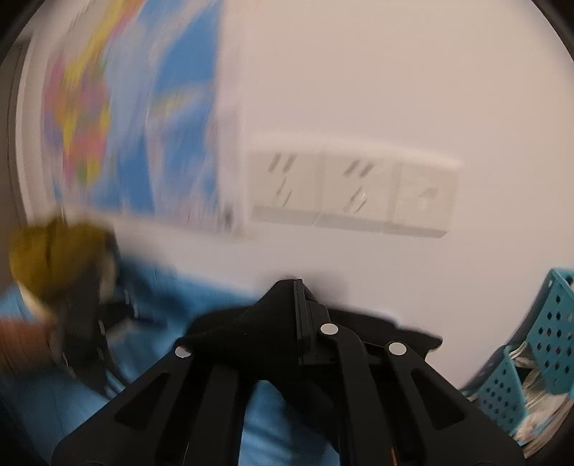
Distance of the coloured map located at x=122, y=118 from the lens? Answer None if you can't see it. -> 30 cm from the camera.
